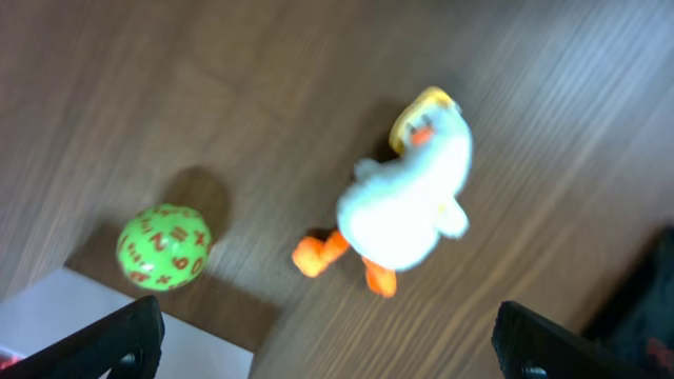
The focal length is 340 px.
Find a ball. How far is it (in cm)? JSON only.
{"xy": [164, 237], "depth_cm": 24.0}
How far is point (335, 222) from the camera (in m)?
0.302
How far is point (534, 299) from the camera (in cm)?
32.8
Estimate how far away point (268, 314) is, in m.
0.320
